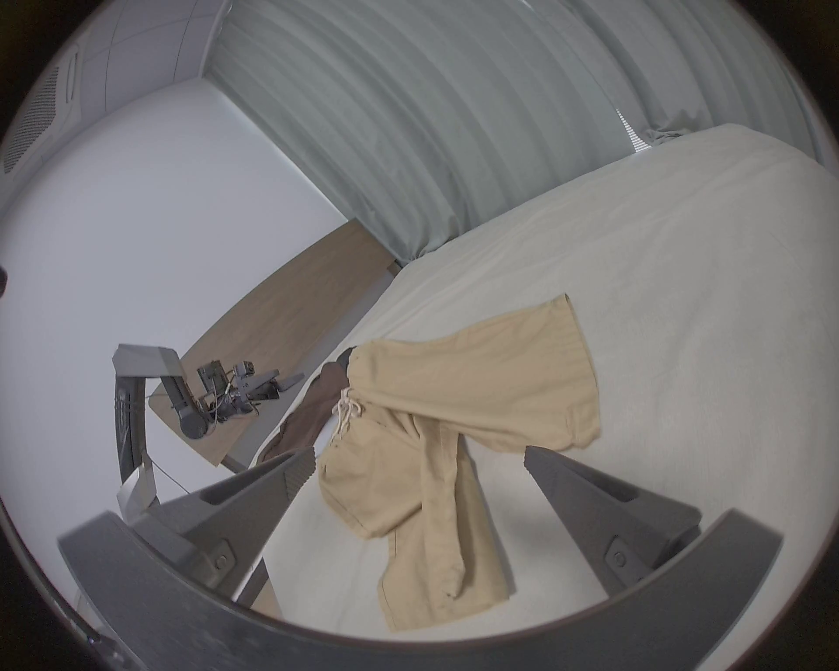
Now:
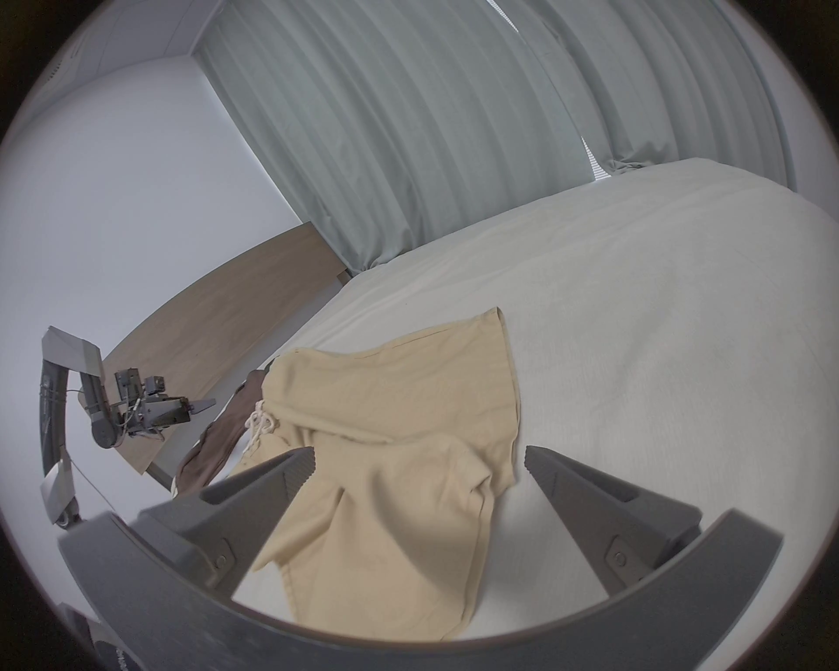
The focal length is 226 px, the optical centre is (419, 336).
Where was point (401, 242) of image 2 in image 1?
[448, 229]
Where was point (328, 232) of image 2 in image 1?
[374, 226]
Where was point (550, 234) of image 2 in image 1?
[602, 216]
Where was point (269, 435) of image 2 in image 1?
[359, 419]
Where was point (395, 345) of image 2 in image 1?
[469, 332]
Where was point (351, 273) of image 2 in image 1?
[401, 263]
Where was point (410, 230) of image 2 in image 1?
[455, 216]
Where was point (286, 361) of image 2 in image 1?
[366, 351]
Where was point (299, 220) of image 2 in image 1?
[345, 218]
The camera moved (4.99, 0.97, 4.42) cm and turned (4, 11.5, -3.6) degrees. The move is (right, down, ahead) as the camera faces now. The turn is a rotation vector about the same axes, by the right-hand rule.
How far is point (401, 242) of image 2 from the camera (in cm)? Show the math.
Same point in image 1: (448, 229)
Lens distortion: small
With the camera's turn undone = (448, 229) rotated by (-4, -11.5, 3.6) degrees = (408, 249)
Disparity in x = 408 − 401 = 7 px, too small to triangulate
Depth by eye ≈ 117.1 cm
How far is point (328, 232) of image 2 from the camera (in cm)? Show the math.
Same point in image 1: (374, 226)
Lens distortion: too large to triangulate
Depth by eye ≈ 127.2 cm
